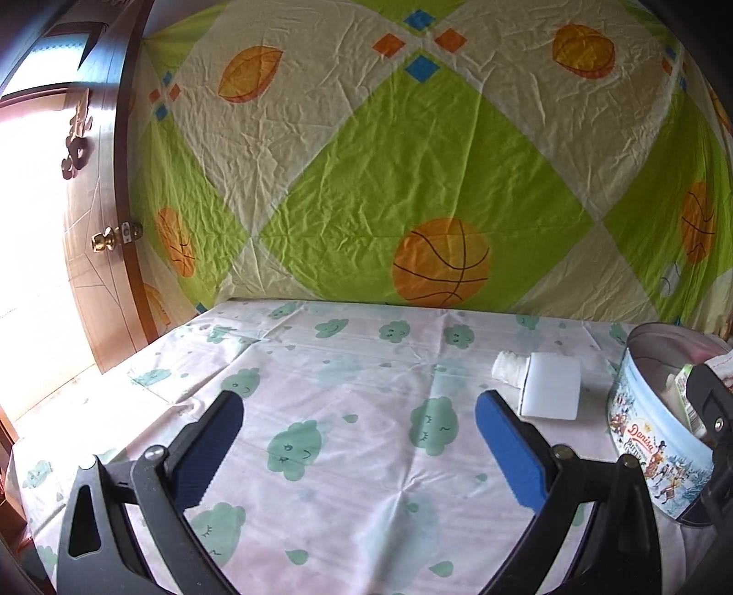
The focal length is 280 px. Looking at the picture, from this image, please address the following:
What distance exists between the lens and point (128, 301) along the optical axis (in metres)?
0.582

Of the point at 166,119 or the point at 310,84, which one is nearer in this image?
the point at 310,84

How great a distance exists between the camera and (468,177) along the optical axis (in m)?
0.322

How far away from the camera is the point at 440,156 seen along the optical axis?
0.322m

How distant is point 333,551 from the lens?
0.408ft

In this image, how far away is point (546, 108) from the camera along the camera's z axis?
0.239 meters

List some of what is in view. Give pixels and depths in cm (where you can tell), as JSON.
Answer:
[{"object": "flat white rectangular foam sponge", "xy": [551, 390], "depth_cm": 19.3}, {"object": "brass knob", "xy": [103, 238]}, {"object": "small white crumpled wad", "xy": [509, 366], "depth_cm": 25.1}]

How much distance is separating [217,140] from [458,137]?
1.362 feet

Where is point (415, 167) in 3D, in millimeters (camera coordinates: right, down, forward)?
(77, -198, 339)

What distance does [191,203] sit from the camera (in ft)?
1.543

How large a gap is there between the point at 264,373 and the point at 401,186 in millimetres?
302

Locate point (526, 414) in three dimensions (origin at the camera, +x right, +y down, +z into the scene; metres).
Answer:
(0.144, 0.088, 0.198)

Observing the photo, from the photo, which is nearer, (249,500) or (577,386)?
(249,500)

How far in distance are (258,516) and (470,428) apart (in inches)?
7.21

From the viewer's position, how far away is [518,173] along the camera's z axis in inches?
11.67

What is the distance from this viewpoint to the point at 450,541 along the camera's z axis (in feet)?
0.404

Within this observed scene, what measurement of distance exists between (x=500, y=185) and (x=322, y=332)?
1.079 ft

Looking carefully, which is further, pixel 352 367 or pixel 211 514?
pixel 352 367
